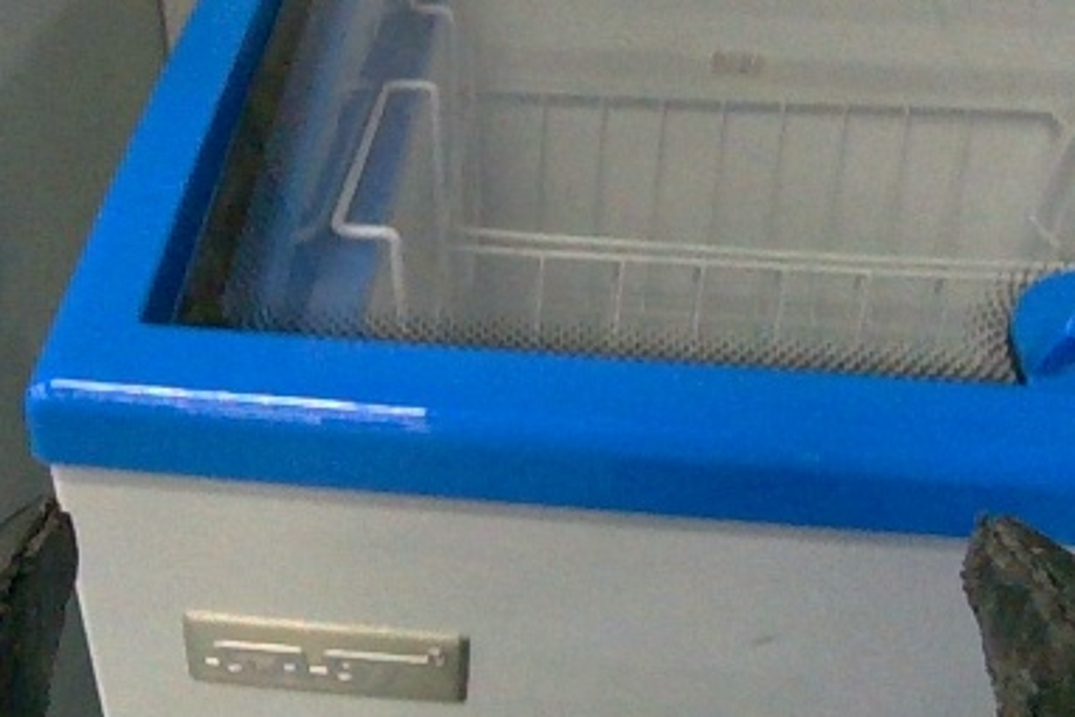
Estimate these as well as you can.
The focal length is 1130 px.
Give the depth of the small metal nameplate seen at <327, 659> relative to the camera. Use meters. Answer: Around 0.281m
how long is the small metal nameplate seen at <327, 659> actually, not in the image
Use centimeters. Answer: Around 7.0cm
